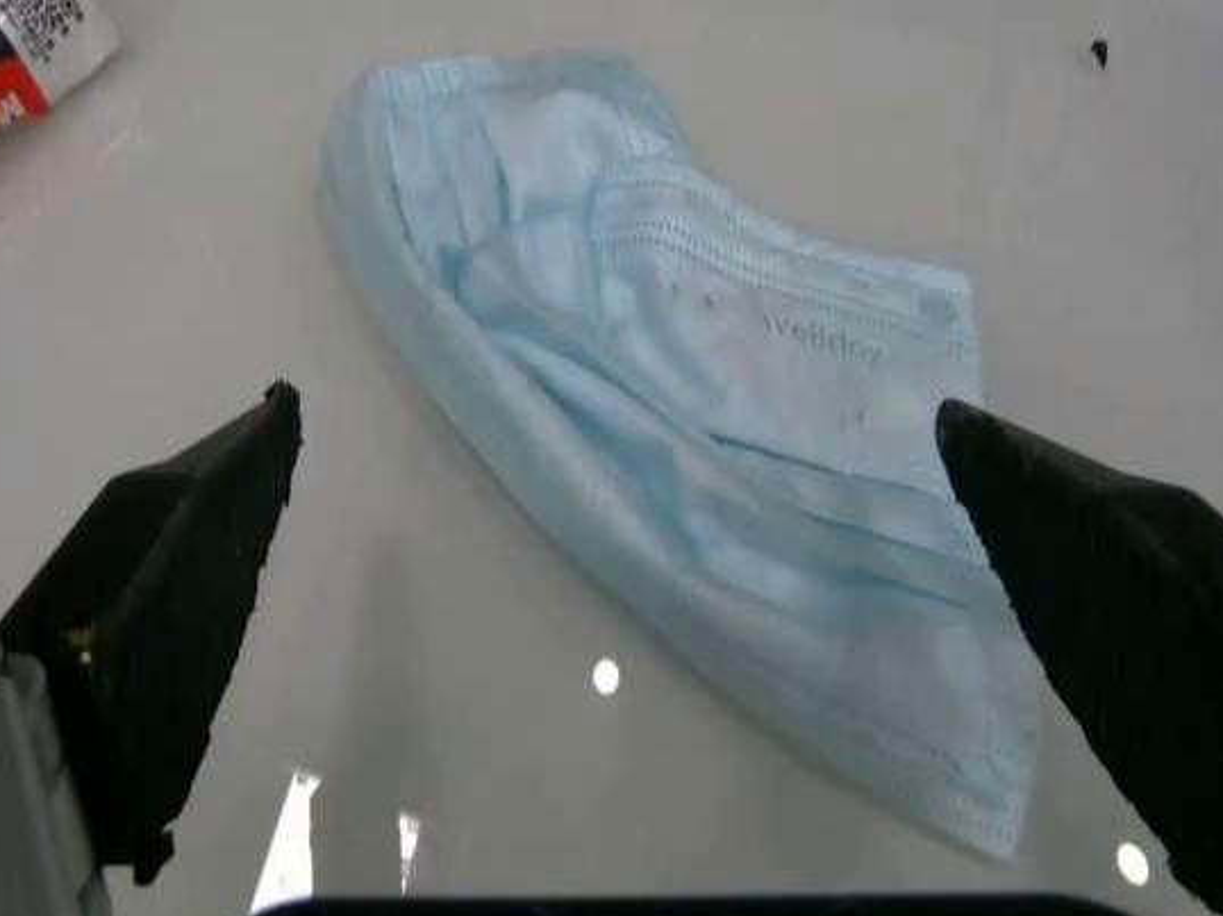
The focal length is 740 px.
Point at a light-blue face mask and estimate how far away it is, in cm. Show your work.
Pixel: (699, 387)
Endpoints: (598, 581), (847, 251)
Span in the image = sqrt((847 - 598)^2 + (581 - 251)^2) = 413 px
True span ≈ 8.4 cm
Depth = focal length * true span / span in the image = 740 * 8.4 / 413 = 15.1 cm
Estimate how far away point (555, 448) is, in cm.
14.6
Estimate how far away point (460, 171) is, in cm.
18.0
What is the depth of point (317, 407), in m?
0.16
